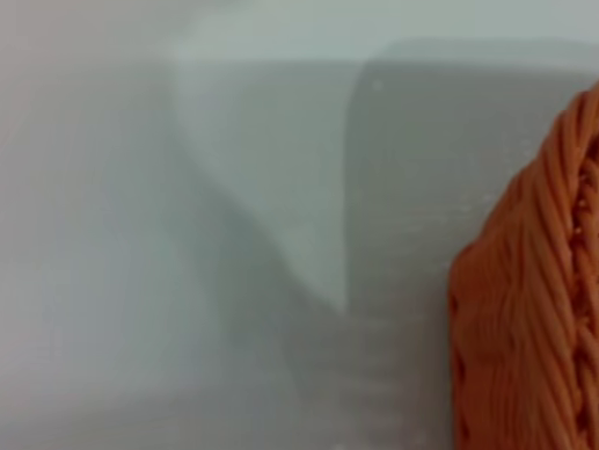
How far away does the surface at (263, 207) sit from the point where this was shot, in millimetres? Roughly 234 millimetres.
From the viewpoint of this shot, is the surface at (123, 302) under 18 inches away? Yes.
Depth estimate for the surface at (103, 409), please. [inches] Roughly 8.5 inches.
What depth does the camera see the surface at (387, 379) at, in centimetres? Roughly 23.5 centimetres.
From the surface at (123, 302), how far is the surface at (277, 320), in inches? Roughly 1.9 inches.
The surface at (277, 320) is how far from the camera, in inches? Roughly 9.0 inches.
